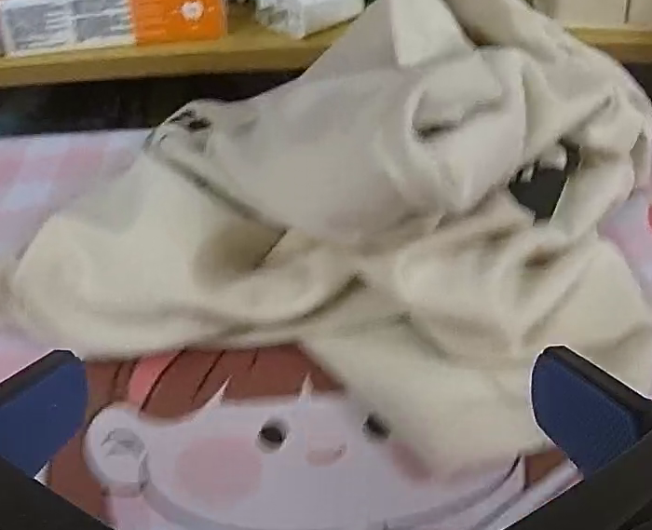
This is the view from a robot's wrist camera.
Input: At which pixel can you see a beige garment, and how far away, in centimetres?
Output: (366,235), 22 centimetres
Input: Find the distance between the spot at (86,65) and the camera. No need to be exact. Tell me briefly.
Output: Looks like 39 centimetres.
